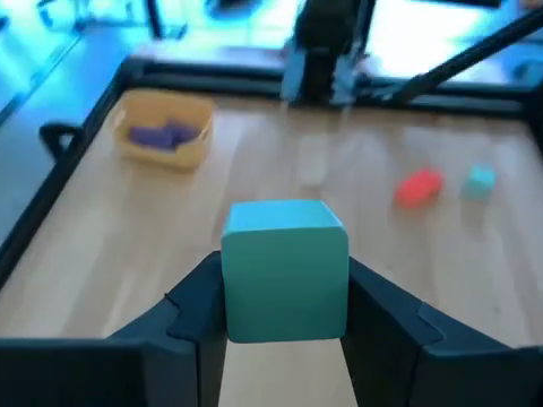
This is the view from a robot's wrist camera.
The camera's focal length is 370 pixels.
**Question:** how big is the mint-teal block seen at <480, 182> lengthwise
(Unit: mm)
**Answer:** 50 mm

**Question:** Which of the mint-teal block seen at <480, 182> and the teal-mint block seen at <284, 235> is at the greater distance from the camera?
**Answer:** The mint-teal block

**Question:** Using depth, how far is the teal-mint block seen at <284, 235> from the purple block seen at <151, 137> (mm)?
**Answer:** 536 mm

